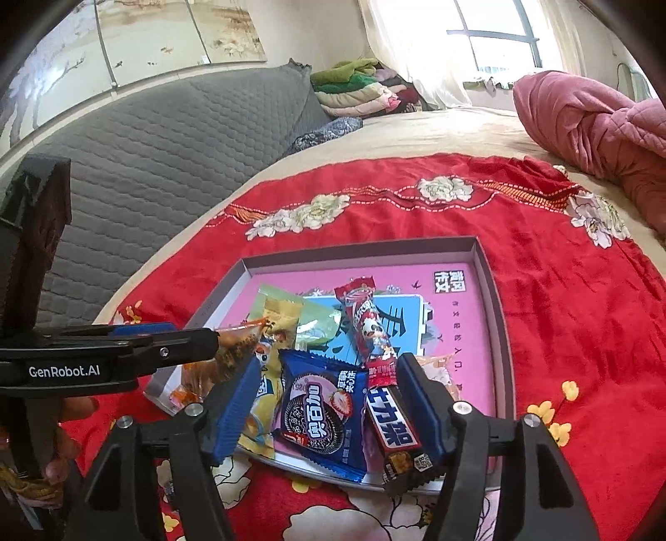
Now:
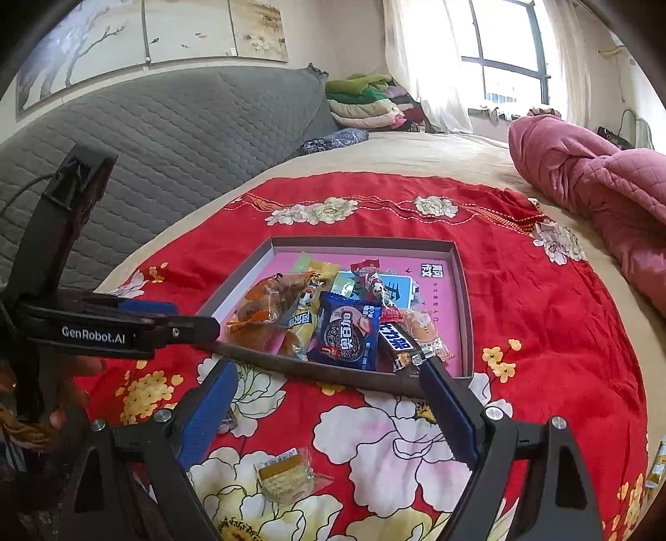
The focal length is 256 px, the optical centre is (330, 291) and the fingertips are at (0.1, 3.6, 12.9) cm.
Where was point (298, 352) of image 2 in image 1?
[258, 434]
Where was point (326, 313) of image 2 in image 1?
[287, 383]
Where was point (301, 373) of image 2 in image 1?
[263, 462]
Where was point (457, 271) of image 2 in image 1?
[485, 278]
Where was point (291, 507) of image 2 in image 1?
out of view
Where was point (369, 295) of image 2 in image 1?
[358, 338]
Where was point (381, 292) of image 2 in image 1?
[373, 335]
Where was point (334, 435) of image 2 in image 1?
out of view
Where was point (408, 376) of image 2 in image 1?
[408, 489]
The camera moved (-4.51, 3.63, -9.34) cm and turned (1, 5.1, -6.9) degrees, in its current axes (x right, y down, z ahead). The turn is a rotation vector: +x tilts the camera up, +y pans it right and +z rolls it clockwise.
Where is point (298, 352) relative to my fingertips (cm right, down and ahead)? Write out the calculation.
In image 1: (258, 434)
Lens distortion: too large to triangulate
Estimated depth ≈ 24.0 cm
Right of the camera ≈ -3.1 cm
Down from the camera ≈ 5.9 cm
Offset = (right, down, depth) - fingertips = (-3.1, 5.9, 24.0) - (0.1, 3.6, 12.9) = (-3.2, 2.3, 11.1) cm
Would the fingertips close on that exact spot? no
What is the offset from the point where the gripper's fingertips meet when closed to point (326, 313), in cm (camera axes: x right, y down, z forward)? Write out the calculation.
In image 1: (287, 383)
Lens distortion: small
Corrected for the turn = (287, 383) rotated by (-1, -5.1, 6.9) degrees = (251, 383)
Disparity in x = 251 - 326 = -75 px
Pixels from centre = 251 - 330 = -79 px
Depth = (focal length * move right - pixels from centre * move ahead) / disparity = (256 * (-4.51) - (-79) * (-9.34)) / (-75) = (-1154.56 - 737.86) / (-75) = -1892.42 / (-75) = 25.2 cm
Right of the camera = (x - centre x) * depth / focal length = (326 - 330) * 25.2 / 256 = -0.4 cm
Down from the camera = (y - centre y) * depth / focal length = (313 - 291) * 25.2 / 256 = 2.2 cm
Offset = (right, down, depth) - fingertips = (-0.4, 2.2, 25.2) - (0.1, 3.6, 12.9) = (-0.5, -1.4, 12.3) cm
Would the fingertips close on that exact spot? no
